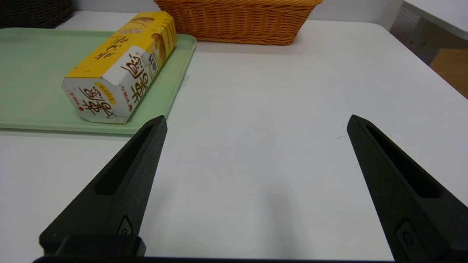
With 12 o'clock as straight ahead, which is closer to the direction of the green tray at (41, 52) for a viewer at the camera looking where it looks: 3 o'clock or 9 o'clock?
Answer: 9 o'clock
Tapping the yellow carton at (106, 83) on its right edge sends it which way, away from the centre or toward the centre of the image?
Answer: away from the centre
